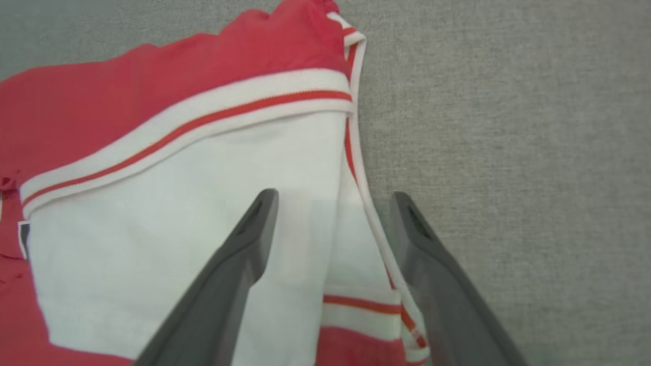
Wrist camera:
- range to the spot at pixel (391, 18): 14 centimeters.
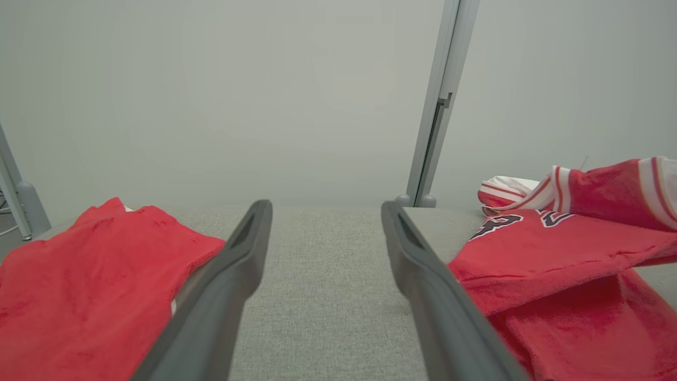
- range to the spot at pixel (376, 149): 69 centimeters.
